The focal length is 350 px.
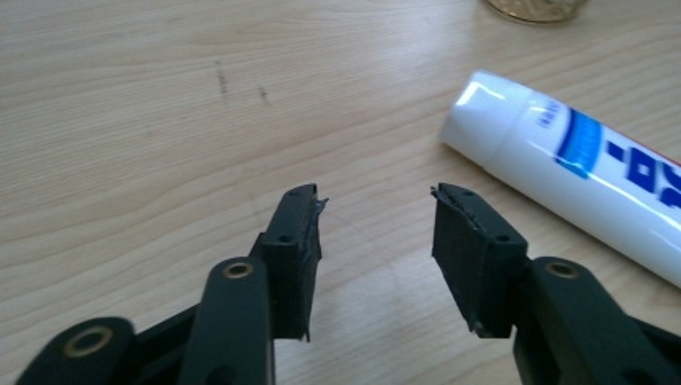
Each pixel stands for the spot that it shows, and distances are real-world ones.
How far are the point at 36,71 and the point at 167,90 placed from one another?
8.7cm

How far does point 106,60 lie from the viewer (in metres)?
0.215

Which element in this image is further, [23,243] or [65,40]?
[65,40]

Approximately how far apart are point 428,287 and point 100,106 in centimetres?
19.9

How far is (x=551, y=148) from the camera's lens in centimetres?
13.5

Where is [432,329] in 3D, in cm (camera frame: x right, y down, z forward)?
(3.5, 5.2, 13.1)

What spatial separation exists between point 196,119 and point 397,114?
0.109 meters

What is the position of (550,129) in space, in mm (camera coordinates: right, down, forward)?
(82, -25, 135)

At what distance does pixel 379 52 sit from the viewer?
0.707 feet

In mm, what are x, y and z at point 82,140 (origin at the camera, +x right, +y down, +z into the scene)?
(-136, -28, 182)

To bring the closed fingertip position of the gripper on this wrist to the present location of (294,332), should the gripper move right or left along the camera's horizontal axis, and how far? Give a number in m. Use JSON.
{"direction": "left", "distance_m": 0.020}

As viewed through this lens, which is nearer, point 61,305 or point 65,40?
point 61,305

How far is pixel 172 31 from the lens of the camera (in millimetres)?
229

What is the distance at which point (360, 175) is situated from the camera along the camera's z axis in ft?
0.551

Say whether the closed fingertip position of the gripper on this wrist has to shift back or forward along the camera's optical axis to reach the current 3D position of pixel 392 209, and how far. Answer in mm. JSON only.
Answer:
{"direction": "forward", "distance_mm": 45}

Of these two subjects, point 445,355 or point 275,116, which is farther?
point 275,116

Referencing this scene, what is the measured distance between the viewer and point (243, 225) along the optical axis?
155 millimetres

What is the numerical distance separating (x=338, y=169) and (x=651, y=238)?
12.7 centimetres

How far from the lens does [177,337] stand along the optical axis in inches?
2.56

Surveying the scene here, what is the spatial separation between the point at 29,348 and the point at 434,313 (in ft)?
0.502

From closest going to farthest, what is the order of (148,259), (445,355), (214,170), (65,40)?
(445,355), (148,259), (214,170), (65,40)

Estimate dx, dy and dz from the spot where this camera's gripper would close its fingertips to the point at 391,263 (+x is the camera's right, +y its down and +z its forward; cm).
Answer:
(1.1, 2.2, 3.1)

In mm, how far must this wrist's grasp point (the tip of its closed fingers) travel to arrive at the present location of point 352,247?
39

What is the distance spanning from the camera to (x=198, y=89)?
7.90 inches

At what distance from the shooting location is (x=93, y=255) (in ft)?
0.487

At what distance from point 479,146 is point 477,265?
0.087 m

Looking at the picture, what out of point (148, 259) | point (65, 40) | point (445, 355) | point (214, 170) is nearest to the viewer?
point (445, 355)
